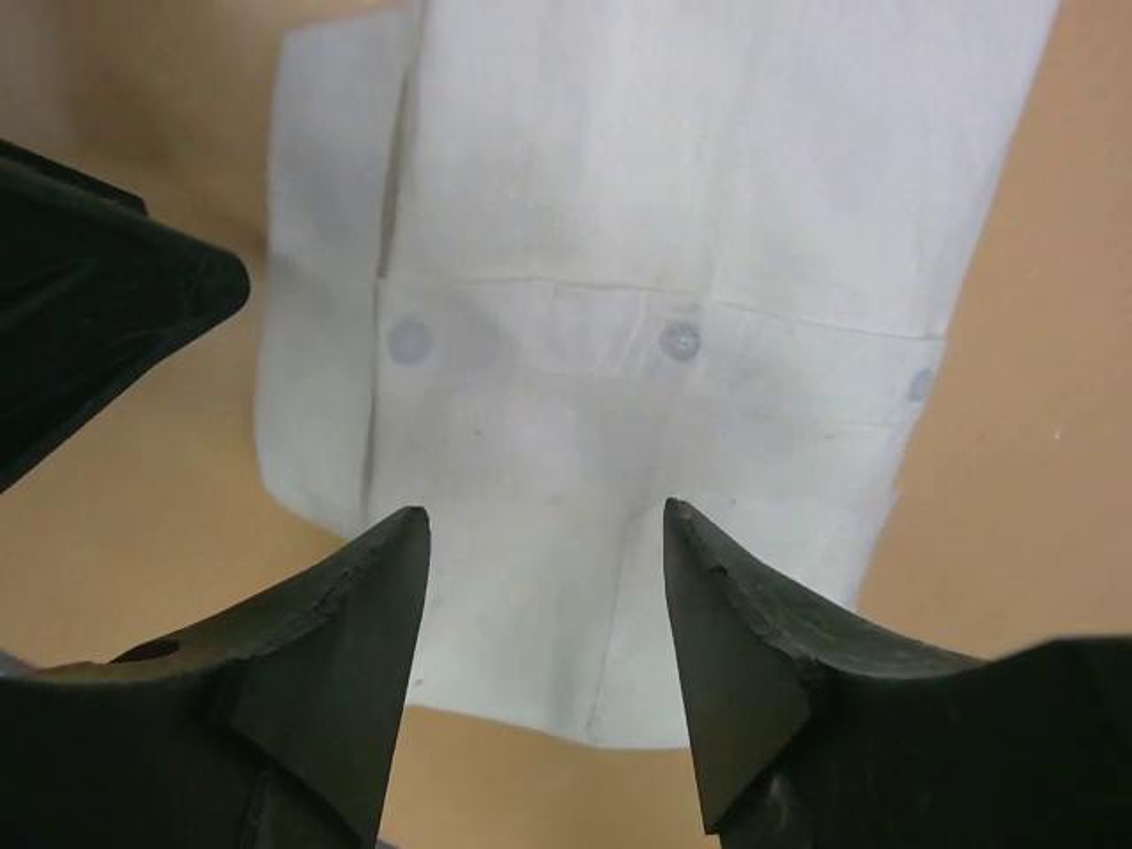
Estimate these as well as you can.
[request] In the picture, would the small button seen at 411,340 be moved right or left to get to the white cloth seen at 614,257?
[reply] right
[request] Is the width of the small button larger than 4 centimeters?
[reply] No.
